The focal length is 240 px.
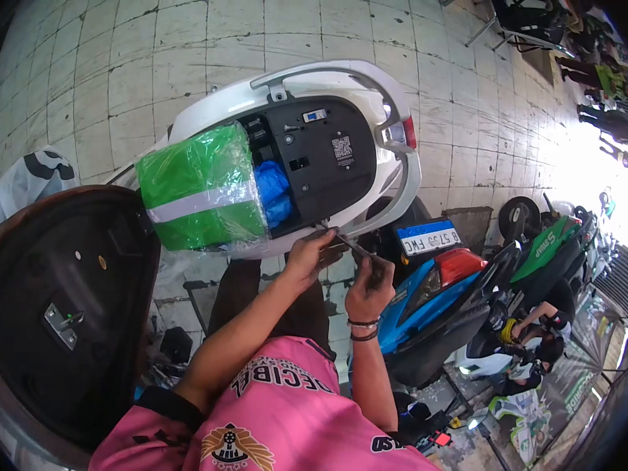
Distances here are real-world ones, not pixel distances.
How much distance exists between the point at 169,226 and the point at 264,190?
235mm

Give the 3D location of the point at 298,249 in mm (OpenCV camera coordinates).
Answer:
(-29, 27, 456)

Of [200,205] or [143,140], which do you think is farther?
[143,140]

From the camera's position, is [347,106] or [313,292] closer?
[347,106]

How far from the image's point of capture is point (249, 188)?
18.20 inches

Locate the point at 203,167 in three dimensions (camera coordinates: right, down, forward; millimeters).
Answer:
(-214, -133, 421)

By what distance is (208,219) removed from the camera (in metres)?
0.47

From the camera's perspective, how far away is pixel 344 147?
0.47m

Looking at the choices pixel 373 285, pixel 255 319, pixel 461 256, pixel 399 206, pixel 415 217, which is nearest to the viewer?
pixel 255 319

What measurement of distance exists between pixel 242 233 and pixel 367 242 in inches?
29.29

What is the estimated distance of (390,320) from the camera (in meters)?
0.84

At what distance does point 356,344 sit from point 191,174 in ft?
1.52

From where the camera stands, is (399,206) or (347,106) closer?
(347,106)

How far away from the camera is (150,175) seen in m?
0.40

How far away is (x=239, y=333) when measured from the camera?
35.6cm

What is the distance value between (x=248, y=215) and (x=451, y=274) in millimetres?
594

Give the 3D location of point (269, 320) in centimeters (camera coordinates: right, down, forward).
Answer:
(-7.6, 14.6, 39.1)

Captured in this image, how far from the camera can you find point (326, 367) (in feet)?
1.52

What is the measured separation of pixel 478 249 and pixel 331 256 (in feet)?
6.62

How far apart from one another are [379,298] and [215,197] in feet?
1.19

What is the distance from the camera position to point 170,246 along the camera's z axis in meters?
0.51

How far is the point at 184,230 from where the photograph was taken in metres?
0.48

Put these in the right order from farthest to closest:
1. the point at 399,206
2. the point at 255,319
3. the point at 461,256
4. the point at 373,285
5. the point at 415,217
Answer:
the point at 415,217 > the point at 461,256 > the point at 399,206 > the point at 373,285 > the point at 255,319
